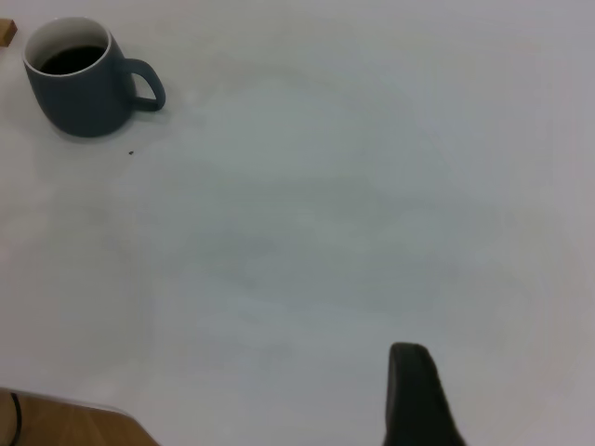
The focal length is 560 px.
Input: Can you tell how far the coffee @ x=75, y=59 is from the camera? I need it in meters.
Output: about 0.589 m
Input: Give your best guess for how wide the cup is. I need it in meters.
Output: about 0.095 m
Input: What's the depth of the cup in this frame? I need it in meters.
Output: about 0.539 m
